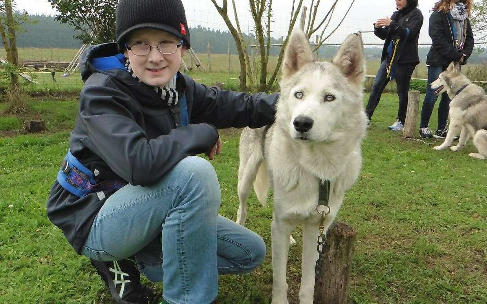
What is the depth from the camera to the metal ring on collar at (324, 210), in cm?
202.1
